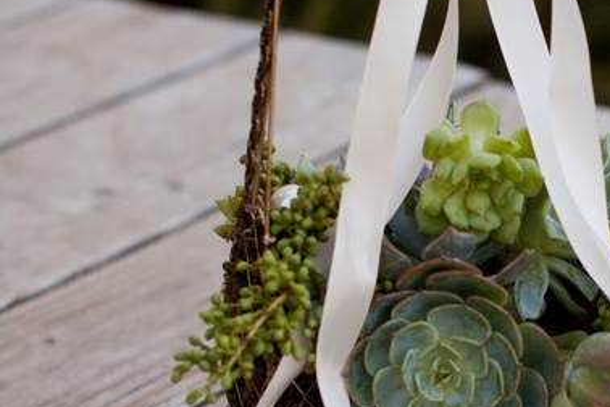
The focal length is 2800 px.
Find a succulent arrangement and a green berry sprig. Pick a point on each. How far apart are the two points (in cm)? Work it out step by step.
Succulent arrangement: pixel (488, 315), depth ≈ 91.1 cm
Green berry sprig: pixel (268, 286), depth ≈ 90.3 cm
Difference in the image plane ≈ 7.1 cm
Depth difference = 91.1 − 90.3 = 0.8 cm
Straight-line distance = √(difference in the image plane² + depth difference²) = √(7.1² + 0.8²) = 7.1 cm
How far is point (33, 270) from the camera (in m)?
1.19
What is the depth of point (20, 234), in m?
1.22
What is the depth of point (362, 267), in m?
0.90
